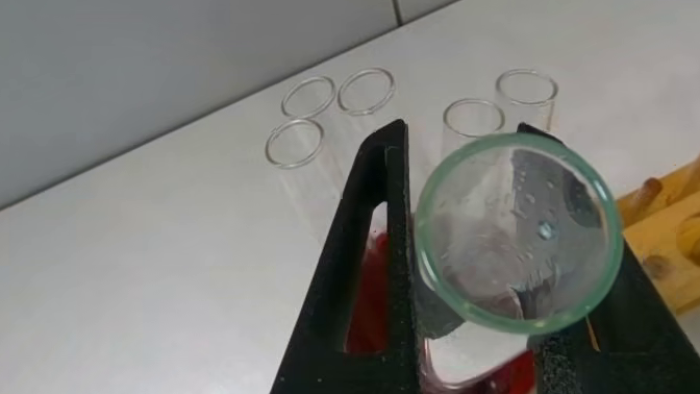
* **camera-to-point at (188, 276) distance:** 38 cm
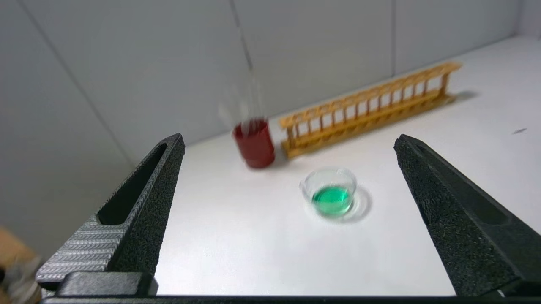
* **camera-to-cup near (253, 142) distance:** 56 cm
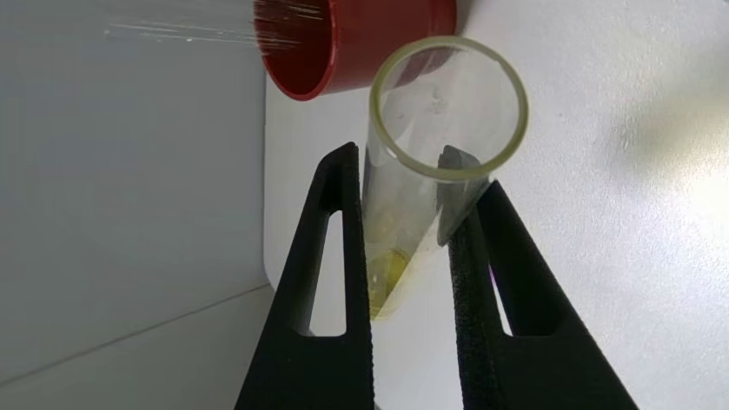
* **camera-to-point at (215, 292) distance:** 61 cm
